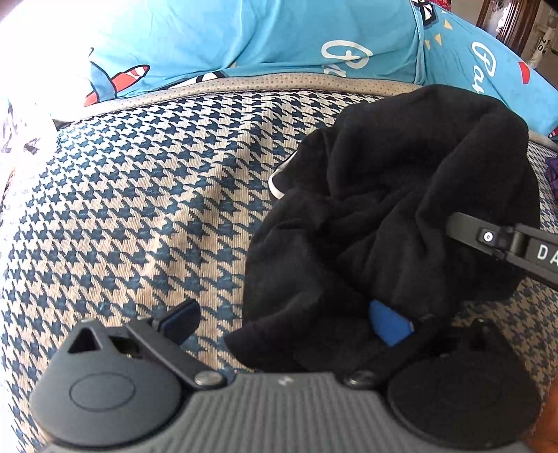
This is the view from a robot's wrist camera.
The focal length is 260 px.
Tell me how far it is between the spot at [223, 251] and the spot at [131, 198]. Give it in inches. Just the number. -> 4.2
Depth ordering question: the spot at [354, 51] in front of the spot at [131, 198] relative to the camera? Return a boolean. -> False
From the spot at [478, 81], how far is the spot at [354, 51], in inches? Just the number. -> 10.6
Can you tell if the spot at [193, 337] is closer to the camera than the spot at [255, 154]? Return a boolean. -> True
